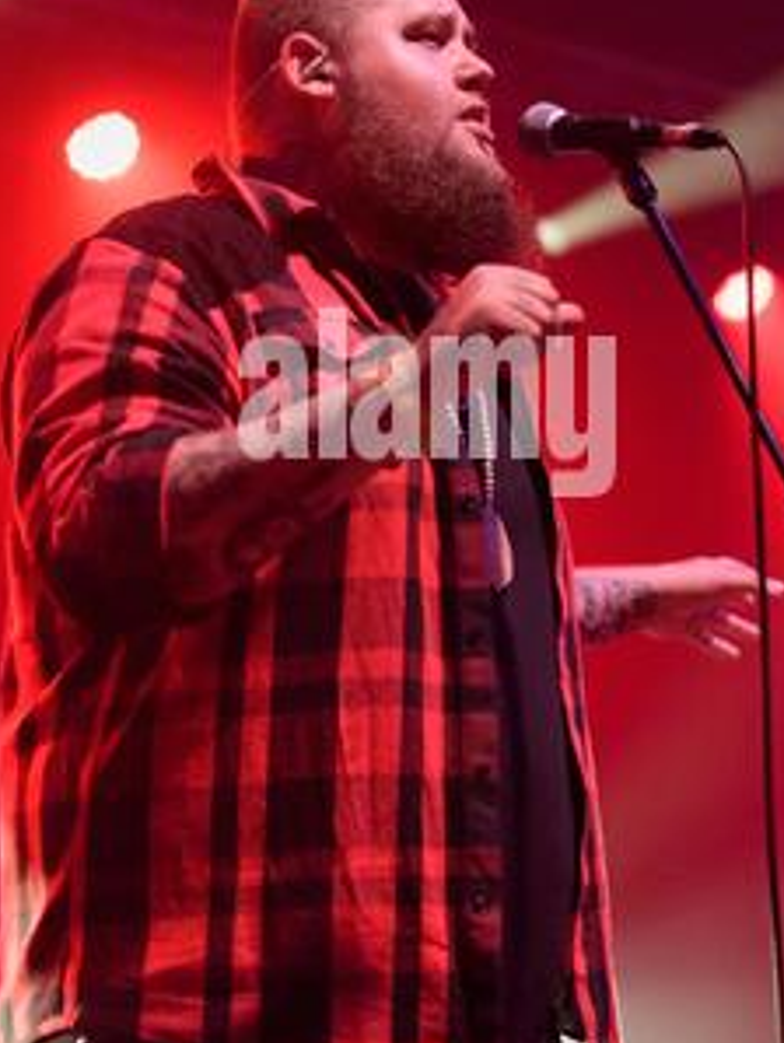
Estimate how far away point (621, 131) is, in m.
2.100
